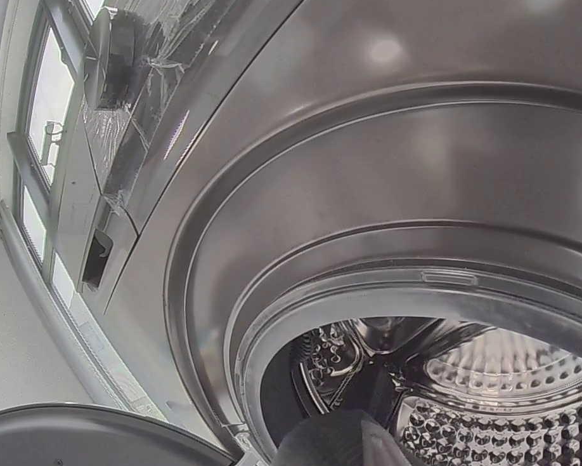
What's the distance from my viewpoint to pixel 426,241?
Approx. 12.1 cm.

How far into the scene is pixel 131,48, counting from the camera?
Approx. 15.2 cm.

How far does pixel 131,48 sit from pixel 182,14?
Approx. 4.5 cm.

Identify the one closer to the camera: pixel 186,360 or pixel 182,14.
Pixel 182,14.

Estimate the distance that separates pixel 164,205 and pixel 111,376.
Approx. 313.3 cm.

